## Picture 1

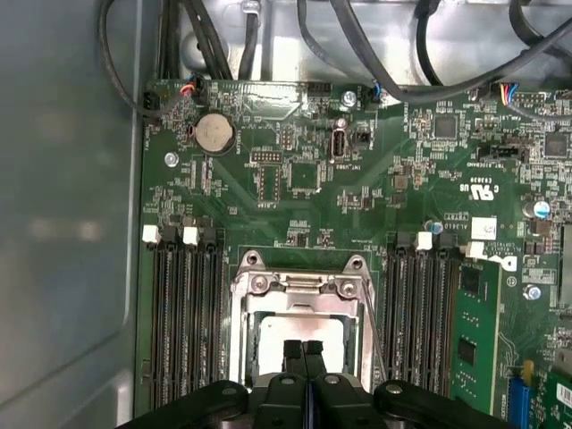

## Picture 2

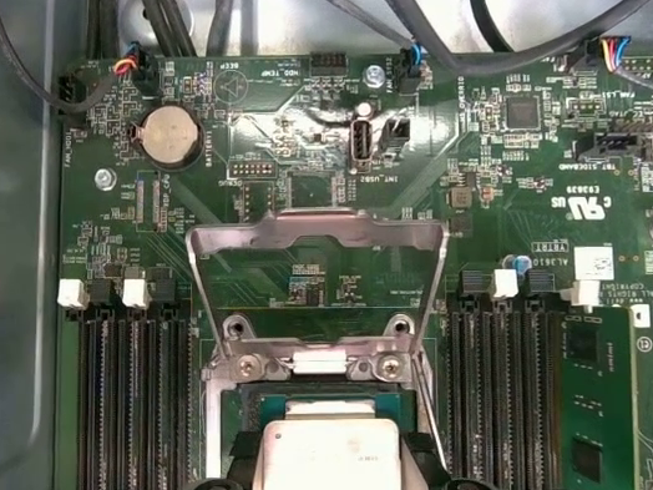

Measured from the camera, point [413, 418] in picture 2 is 0.163 m away.
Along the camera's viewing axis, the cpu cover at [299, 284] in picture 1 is 0.184 m out.
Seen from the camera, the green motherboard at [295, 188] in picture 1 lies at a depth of 0.190 m.
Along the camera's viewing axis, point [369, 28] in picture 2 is 0.192 m out.
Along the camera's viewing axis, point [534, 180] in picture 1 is 0.185 m out.
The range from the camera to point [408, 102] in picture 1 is 0.176 m.
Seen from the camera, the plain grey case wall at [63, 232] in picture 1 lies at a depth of 0.134 m.
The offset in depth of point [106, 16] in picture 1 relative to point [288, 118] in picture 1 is -0.036 m.
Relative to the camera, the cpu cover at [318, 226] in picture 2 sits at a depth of 0.170 m.
